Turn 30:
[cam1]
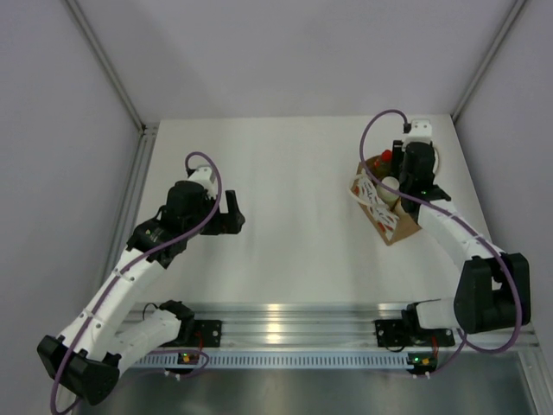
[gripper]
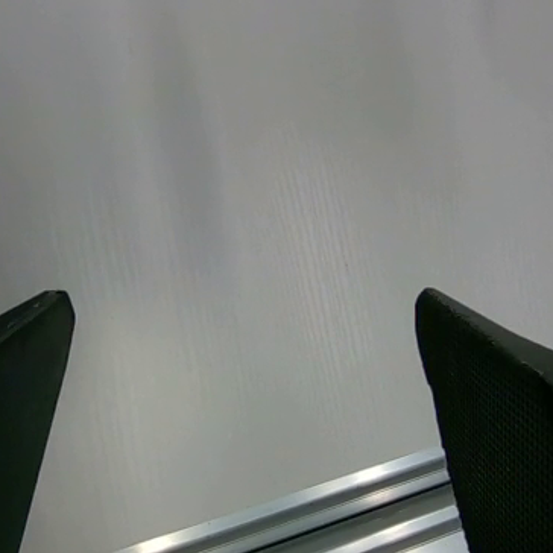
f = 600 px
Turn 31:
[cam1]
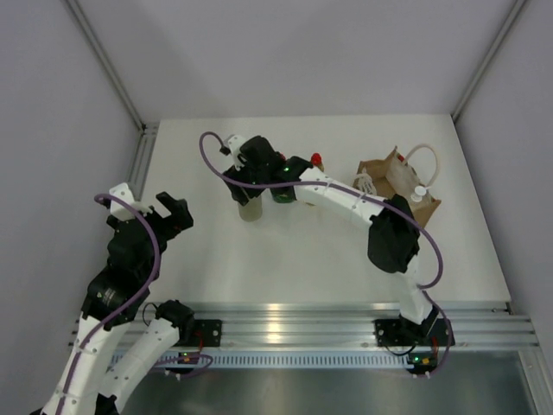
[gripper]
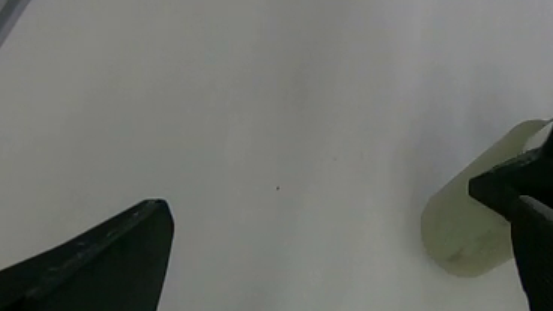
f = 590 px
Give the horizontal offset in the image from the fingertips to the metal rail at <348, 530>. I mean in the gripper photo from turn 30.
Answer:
Should be 7.0 cm right.
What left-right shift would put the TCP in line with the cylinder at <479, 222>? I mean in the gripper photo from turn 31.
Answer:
9.2 cm right or so.
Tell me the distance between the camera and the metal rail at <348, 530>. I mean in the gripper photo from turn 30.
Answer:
The camera is 36.4 cm from the metal rail at <348, 530>.
